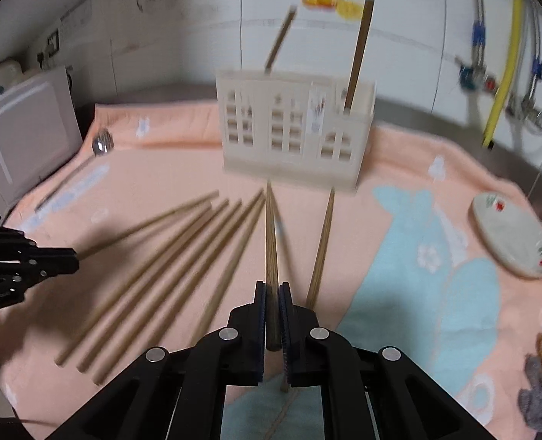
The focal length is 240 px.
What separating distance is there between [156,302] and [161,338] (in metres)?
0.03

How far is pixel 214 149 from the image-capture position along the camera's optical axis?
0.39 m

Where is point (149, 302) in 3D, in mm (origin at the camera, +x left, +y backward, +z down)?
(102, -171, 69)

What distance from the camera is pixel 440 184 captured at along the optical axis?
1.046ft

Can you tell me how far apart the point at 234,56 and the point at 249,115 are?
174 mm

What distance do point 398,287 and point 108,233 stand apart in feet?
1.04

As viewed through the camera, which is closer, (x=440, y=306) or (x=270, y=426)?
(x=270, y=426)

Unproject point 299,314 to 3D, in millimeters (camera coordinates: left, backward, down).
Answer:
(-11, -88, 38)

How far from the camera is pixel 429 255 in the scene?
216mm

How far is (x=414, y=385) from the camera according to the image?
0.147 feet

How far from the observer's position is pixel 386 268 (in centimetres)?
20.5

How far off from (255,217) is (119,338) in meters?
0.18

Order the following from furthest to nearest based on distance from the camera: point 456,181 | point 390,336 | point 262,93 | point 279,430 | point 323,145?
point 456,181, point 323,145, point 262,93, point 390,336, point 279,430

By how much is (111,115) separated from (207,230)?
0.43 m

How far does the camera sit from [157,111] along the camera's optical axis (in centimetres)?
39.3

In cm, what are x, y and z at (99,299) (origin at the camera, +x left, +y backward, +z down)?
(16.0, -16.6, 7.2)

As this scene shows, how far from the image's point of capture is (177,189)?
0.973 ft

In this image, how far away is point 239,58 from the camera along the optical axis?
333 millimetres

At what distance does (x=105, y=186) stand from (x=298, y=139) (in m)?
0.31

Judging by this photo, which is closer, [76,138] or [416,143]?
[416,143]

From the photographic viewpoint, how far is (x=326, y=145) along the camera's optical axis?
0.861 feet

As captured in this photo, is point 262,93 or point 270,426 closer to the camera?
point 270,426

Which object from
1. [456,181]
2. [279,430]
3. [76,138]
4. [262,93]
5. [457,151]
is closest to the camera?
[279,430]
